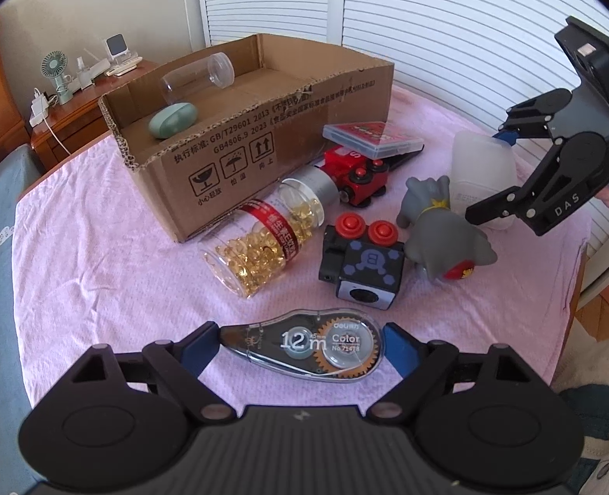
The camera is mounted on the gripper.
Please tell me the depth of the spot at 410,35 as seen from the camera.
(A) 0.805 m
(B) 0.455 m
(B)
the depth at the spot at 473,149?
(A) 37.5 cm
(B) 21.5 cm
(B)
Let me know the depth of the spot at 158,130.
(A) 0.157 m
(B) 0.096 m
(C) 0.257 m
(C)
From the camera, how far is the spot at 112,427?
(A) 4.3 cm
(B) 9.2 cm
(A)
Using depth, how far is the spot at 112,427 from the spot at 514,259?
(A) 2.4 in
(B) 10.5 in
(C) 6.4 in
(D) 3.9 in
(B)
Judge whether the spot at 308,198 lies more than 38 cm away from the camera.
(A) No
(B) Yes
(A)
